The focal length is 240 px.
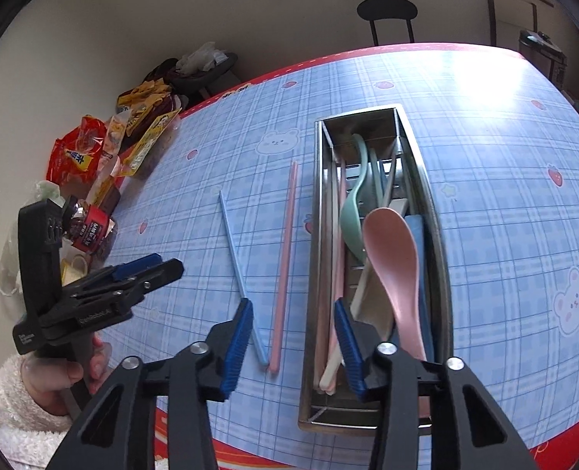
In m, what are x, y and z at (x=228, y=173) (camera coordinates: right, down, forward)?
(-0.086, -0.087, 0.324)

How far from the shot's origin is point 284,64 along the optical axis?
0.998 meters

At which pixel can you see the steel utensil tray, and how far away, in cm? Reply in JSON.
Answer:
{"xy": [435, 233], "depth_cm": 14.1}

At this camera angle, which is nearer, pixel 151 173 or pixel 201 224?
pixel 201 224

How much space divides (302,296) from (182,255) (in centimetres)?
17.8

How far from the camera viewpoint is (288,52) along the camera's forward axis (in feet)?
3.060

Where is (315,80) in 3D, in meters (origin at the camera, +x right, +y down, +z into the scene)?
(0.045, -0.275, 0.358)

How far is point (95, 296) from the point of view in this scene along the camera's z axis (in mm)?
120

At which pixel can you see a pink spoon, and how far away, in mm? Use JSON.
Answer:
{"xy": [394, 267], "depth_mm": 150}

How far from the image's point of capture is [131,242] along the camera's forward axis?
1.216ft

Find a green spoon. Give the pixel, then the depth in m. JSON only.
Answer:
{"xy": [353, 213], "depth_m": 0.179}

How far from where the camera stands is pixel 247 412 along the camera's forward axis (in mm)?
171

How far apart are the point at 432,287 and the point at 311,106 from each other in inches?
11.77

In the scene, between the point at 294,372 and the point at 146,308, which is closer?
the point at 294,372

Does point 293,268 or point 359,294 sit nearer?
point 359,294

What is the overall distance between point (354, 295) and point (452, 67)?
1.349 feet

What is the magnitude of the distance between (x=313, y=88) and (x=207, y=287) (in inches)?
13.65

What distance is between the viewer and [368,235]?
0.546ft

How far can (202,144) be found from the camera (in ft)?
1.322

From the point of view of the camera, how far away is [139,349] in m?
0.255
